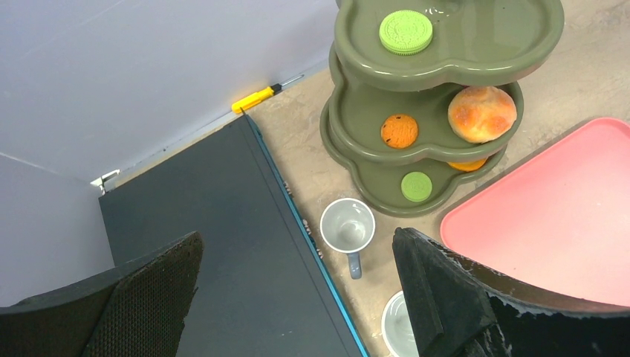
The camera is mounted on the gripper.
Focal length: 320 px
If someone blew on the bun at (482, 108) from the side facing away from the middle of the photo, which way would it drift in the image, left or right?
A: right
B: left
B: left
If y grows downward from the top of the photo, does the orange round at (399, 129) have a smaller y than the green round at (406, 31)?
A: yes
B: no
B: no
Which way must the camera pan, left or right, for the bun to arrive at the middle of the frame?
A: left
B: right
B: right
